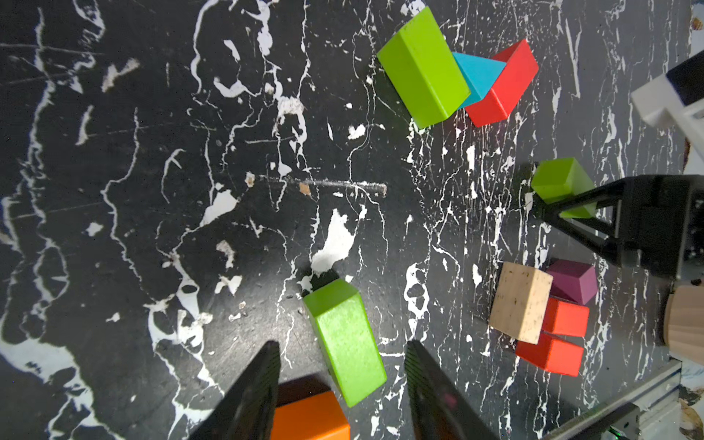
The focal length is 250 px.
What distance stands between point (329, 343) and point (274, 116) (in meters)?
0.128

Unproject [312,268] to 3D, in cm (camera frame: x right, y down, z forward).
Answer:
(-2.1, 3.2, 16.1)

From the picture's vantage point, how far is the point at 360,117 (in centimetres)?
17.0

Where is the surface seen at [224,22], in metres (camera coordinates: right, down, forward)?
(-0.065, -0.100, 0.135)

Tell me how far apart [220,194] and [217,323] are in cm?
6.8

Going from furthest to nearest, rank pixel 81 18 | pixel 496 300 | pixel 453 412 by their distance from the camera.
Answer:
pixel 496 300 > pixel 81 18 > pixel 453 412

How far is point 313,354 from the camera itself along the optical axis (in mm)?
165

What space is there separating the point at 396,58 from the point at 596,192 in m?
0.194

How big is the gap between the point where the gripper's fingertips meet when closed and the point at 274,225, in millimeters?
83

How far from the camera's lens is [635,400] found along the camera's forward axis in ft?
1.197

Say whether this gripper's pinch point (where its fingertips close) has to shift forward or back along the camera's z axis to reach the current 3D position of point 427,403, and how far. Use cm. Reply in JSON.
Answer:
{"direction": "back", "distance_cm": 2.0}

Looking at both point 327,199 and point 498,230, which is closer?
point 327,199

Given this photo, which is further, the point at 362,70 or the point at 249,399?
the point at 362,70

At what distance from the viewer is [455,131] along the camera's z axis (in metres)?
0.205

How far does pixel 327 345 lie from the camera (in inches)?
5.42

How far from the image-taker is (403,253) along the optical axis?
0.620ft

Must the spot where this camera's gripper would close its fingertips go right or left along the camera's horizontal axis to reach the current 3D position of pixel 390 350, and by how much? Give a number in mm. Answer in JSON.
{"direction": "right", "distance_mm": 35}

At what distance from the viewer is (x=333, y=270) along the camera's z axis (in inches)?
6.58

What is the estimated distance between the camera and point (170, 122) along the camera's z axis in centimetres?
12.7

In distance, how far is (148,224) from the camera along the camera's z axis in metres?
0.126

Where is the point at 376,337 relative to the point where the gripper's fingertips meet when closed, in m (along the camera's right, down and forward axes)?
(0.024, 0.035, 0.088)

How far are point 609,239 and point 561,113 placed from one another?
0.453 feet

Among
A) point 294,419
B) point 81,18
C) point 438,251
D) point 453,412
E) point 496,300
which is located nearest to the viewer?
point 453,412

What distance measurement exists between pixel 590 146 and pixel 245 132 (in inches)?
14.86

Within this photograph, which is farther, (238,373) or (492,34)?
(492,34)

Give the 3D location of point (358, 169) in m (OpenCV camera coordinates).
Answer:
(0.010, -0.030, 0.171)

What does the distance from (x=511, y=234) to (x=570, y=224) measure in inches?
2.07
